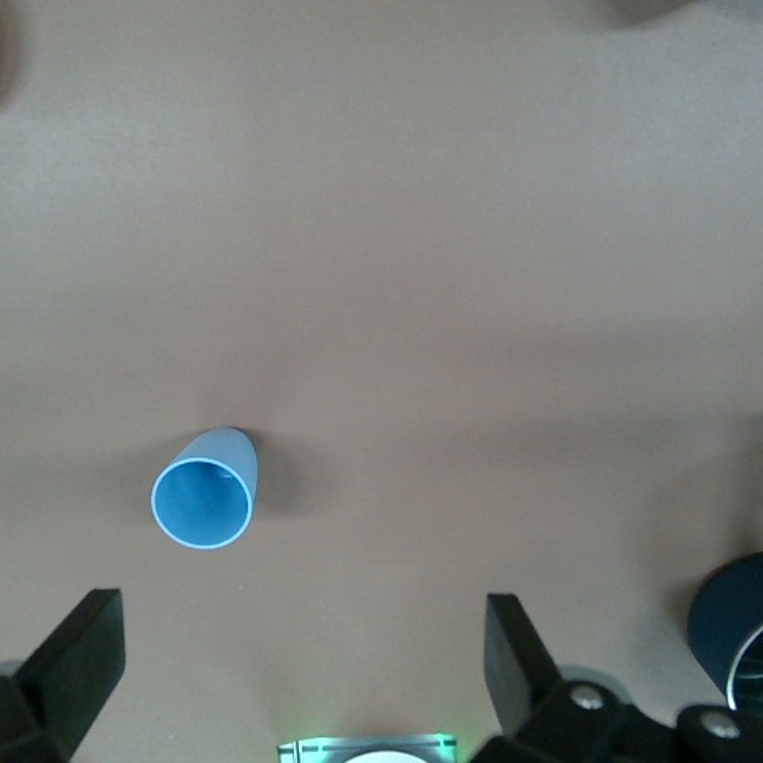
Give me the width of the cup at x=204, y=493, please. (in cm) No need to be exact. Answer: around 8 centimeters
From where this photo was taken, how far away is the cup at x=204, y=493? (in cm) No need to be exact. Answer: around 54 centimeters
